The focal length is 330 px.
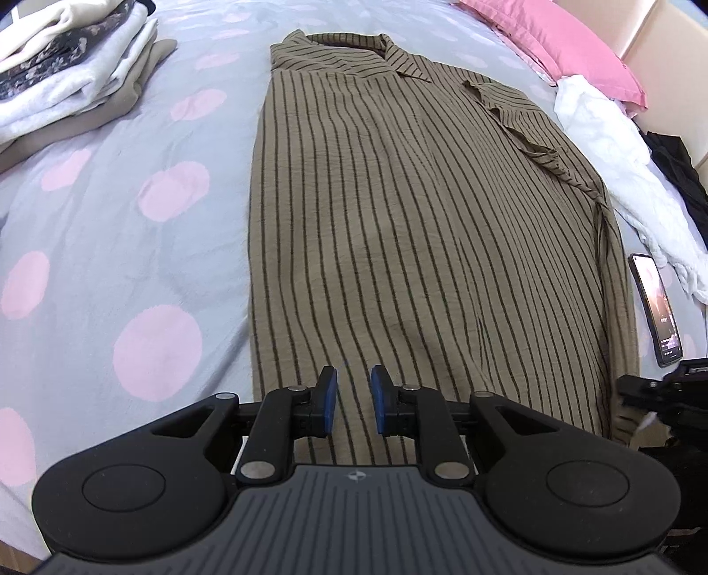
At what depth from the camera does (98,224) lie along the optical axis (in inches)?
9.41

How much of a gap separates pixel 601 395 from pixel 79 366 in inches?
17.29

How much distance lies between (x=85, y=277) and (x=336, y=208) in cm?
22.8

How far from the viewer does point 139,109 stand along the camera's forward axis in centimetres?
31.8

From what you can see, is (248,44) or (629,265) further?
(248,44)

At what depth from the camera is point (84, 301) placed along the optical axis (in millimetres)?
208

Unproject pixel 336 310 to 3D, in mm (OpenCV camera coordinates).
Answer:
(-11, 11, 218)

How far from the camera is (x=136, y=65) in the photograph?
29.5 cm

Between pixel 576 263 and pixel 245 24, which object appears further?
pixel 245 24

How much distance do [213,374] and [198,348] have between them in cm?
2.2

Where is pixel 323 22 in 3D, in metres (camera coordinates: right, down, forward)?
(-0.064, -0.586, 0.530)

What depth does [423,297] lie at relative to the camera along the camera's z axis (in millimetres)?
226

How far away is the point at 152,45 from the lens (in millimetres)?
355

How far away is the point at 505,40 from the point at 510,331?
1.009m

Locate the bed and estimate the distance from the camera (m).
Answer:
[133,230], 0.243 m

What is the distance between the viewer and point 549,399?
0.217m

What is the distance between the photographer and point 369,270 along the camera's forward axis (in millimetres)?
230

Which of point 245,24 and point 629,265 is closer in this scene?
point 629,265
